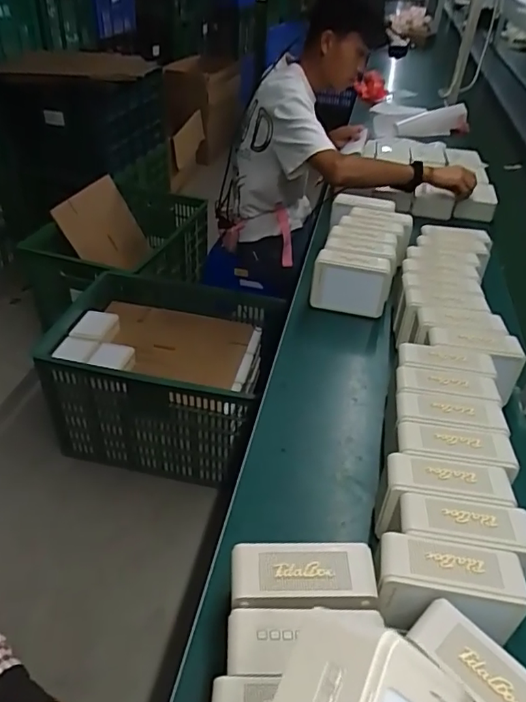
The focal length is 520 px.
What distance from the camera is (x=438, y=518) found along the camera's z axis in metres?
0.55

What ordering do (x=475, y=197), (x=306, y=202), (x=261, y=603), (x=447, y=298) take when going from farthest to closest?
1. (x=306, y=202)
2. (x=475, y=197)
3. (x=447, y=298)
4. (x=261, y=603)

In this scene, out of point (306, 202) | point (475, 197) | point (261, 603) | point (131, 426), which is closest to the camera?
point (261, 603)

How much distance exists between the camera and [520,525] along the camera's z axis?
546mm

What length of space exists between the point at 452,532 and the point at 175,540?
1.15m

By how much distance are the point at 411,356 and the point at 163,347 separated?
1.03m

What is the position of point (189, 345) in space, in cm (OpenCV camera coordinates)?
(-23.7, -1.6, 166.8)

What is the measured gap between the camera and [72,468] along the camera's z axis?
5.599 feet

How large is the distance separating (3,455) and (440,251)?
59.85 inches

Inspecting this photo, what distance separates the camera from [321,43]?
1433mm

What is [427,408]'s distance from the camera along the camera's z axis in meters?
0.68

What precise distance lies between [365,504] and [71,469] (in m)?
1.29

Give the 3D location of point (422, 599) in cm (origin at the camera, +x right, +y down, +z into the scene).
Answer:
(15.0, 23.4, 49.0)

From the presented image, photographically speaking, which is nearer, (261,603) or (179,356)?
(261,603)

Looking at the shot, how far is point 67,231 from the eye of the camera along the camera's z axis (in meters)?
2.29

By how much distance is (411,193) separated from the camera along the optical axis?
1.36 metres

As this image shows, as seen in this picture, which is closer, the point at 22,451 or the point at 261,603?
the point at 261,603

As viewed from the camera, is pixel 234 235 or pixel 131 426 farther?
pixel 234 235

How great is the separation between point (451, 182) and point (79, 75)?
5.081 ft

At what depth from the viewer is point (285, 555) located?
50.9cm

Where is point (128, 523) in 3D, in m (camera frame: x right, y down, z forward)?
(-0.411, 0.525, 1.589)

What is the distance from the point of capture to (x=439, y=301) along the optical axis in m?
0.87

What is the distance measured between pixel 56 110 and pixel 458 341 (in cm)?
210.2
